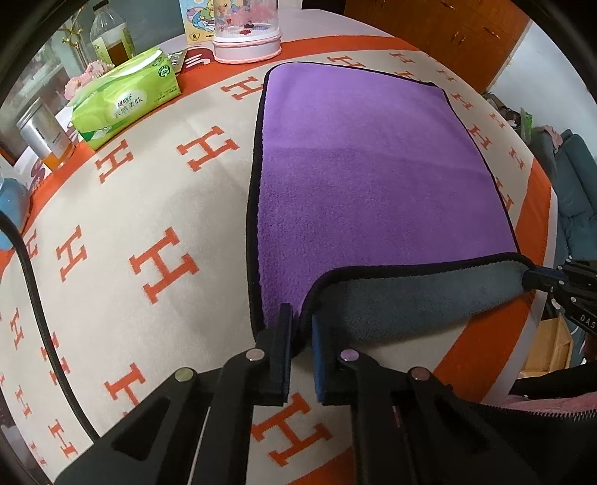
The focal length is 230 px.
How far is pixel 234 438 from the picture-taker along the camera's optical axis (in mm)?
42

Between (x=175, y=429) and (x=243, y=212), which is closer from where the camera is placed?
(x=175, y=429)

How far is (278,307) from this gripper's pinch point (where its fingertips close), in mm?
16

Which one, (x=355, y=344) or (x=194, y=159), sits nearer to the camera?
(x=355, y=344)

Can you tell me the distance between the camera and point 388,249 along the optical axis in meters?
0.160

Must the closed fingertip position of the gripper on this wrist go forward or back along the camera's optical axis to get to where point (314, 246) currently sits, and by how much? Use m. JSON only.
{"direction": "forward", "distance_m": 0.026}

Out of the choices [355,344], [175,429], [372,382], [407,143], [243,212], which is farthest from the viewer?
[407,143]

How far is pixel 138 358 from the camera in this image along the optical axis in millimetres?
126

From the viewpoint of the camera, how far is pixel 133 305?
0.451 feet

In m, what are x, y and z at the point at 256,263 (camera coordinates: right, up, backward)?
(-0.026, -0.007, -0.151)

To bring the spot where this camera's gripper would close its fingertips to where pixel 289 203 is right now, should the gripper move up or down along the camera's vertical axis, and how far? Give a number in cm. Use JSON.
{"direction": "up", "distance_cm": 7.1}

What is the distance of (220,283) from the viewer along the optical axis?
0.490ft

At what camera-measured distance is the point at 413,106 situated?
22.8 centimetres

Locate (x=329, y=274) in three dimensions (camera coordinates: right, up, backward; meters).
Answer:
(0.019, -0.013, -0.134)

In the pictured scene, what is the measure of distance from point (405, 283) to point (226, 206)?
14.3 centimetres

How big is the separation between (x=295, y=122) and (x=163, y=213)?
0.473 ft

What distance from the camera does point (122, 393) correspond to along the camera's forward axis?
0.374 ft

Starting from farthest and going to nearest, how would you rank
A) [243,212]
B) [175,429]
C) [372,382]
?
[243,212] > [372,382] > [175,429]

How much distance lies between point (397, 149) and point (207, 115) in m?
0.199

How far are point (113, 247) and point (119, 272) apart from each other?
25mm

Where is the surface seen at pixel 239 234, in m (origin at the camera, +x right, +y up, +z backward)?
(-0.041, 0.013, -0.161)

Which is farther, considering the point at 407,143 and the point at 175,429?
the point at 407,143

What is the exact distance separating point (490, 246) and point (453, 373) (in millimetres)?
130

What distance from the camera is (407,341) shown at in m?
0.146

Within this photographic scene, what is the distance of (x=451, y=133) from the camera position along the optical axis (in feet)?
0.728

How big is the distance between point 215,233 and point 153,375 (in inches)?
4.60

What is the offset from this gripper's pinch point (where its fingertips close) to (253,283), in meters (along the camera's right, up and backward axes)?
(-0.028, 0.015, -0.016)
